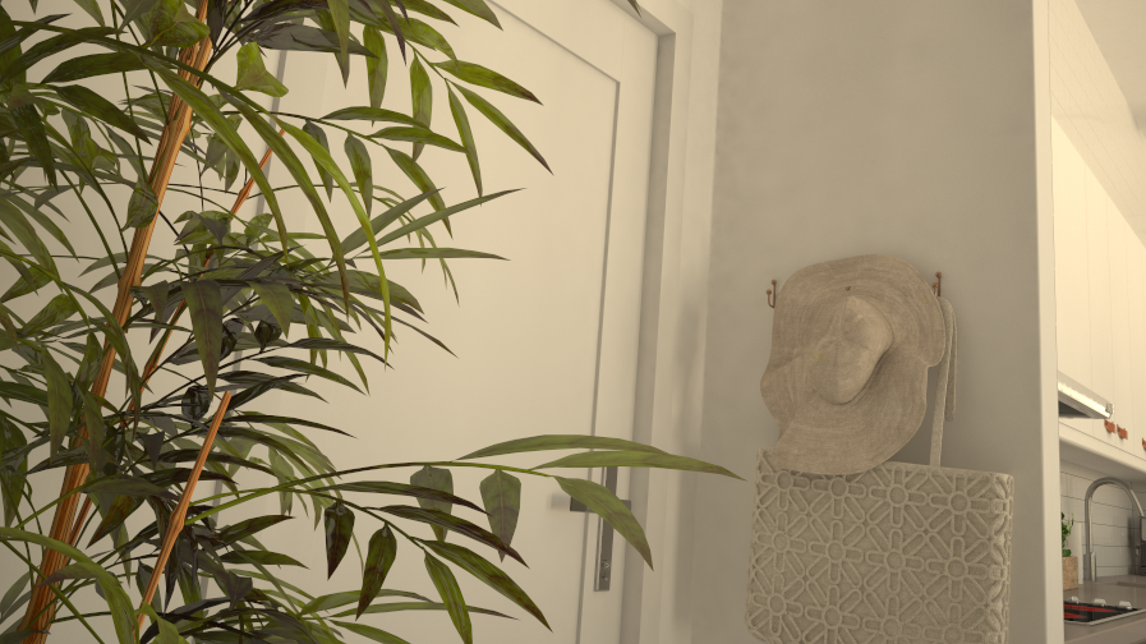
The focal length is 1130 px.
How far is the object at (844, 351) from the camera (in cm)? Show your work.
Endpoints: (851, 256), (851, 475)
Physical size ≈ 37.2 cm
Apparent size = 475 - 256 = 219 px
Distance from the camera = focal length * physical size / apparent size = 1130 * 37.2 / 219 = 191.9 cm
